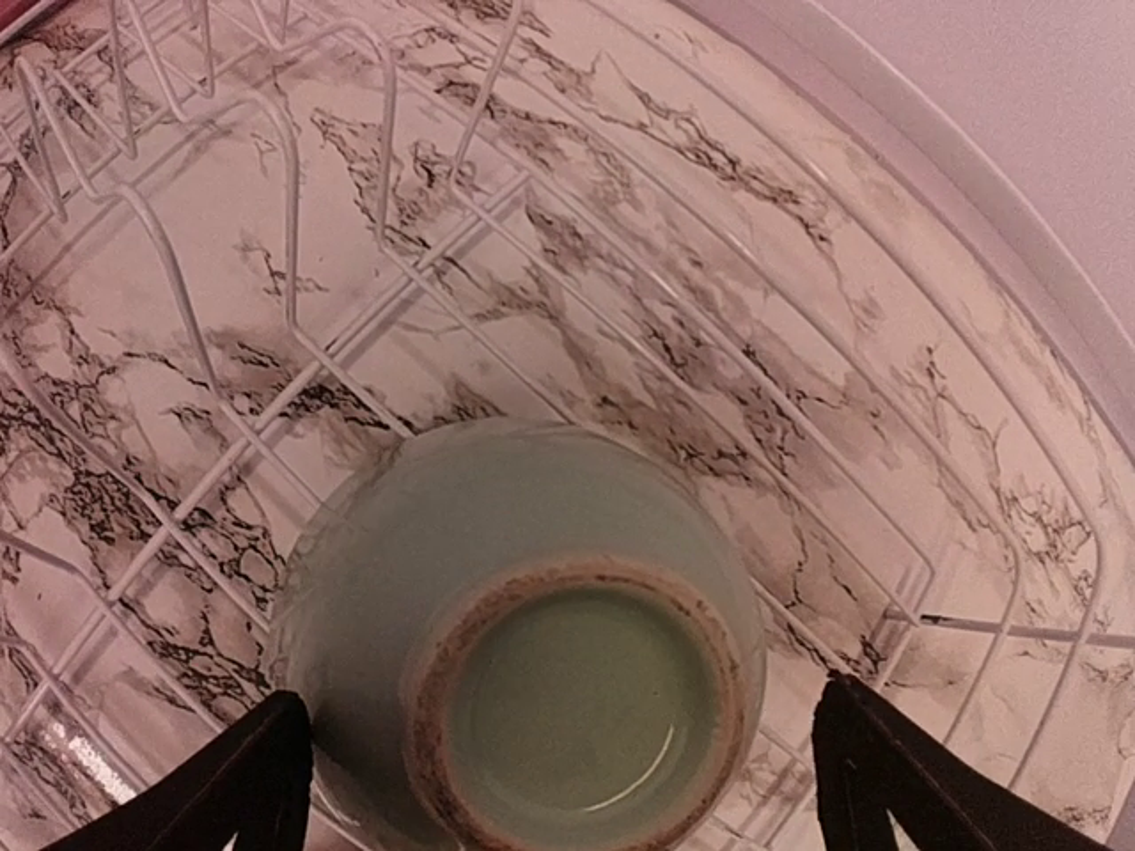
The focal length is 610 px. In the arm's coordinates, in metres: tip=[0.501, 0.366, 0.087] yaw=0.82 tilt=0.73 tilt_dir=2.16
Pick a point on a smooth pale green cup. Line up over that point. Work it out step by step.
Smooth pale green cup: at (518, 639)
Where the gripper would land: (559, 731)
Error right in the image ≈ -0.009 m
Error up in the image ≈ 0.018 m
Image right, in the arm's axes = (cos(yaw), sin(yaw)) = (cos(0.82), sin(0.82)) = (0.682, 0.731)
Image up, in the arm's axes = (-sin(yaw), cos(yaw)) = (-0.731, 0.682)
Move = error right × image right + error up × image up = -0.009 × (0.682, 0.731) + 0.018 × (-0.731, 0.682) = (-0.019, 0.006) m
Target = tip + move = (0.501, 0.366) + (-0.019, 0.006) = (0.482, 0.372) m
Distance to move = √((-0.019)² + 0.006²) = 0.01992 m
Already lined up (within 0.02 m)? 0.01992 < 0.02, so yes
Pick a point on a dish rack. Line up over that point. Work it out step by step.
Dish rack: at (64, 176)
Where the gripper would land: (559, 731)
Error right in the image ≈ -0.173 m
Error up in the image ≈ 0.160 m
Image right, in the arm's axes = (cos(yaw), sin(yaw)) = (cos(0.82), sin(0.82)) = (0.682, 0.731)
Image up, in the arm's axes = (-sin(yaw), cos(yaw)) = (-0.731, 0.682)
Move = error right × image right + error up × image up = -0.173 × (0.682, 0.731) + 0.160 × (-0.731, 0.682) = (-0.235, -0.017) m
Target = tip + move = (0.501, 0.366) + (-0.235, -0.017) = (0.266, 0.349) m
Distance to move = √((-0.235)² + (-0.017)²) = 0.236 m
Already lined up (within 0.02 m)? 0.236 ≥ 0.02, so no
